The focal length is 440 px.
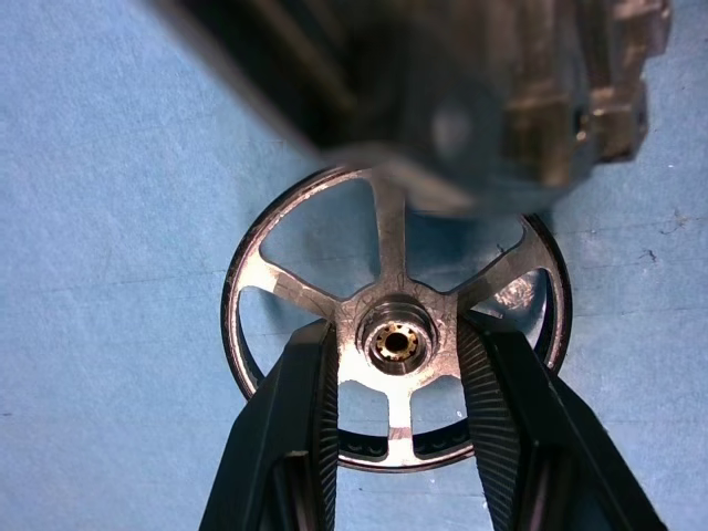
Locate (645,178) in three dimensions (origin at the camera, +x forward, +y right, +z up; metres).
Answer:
(0.107, 0.072, 0.022)

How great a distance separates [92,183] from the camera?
5.82 inches

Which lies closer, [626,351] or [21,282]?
[626,351]

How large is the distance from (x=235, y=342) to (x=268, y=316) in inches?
1.45

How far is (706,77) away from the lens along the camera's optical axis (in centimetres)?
9.2

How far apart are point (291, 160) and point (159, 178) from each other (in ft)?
0.15

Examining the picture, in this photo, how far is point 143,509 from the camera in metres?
0.21

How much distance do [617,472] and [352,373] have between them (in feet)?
0.18

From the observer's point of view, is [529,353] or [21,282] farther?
[21,282]

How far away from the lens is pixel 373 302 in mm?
96

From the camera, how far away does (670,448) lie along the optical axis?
144mm

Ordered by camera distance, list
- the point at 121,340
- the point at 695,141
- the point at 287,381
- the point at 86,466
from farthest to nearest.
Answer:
the point at 86,466
the point at 121,340
the point at 695,141
the point at 287,381

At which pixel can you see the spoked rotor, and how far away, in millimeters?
[392, 331], 96 millimeters

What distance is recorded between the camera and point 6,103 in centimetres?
14.5

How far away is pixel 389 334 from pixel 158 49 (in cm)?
10.3

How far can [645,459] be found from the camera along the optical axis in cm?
14.8

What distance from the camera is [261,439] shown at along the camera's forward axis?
0.06m

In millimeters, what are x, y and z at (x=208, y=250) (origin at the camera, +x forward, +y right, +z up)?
(146, -49, 6)
